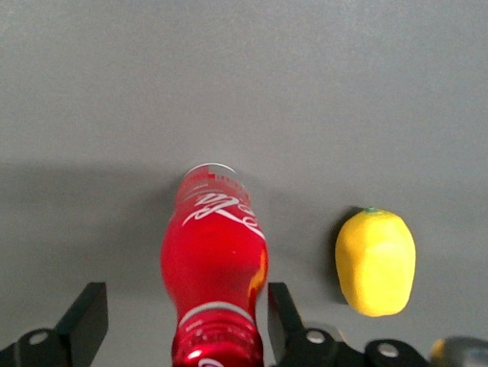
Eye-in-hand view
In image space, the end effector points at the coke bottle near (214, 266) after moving up.
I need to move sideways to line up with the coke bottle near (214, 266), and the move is 0.013m to the right.
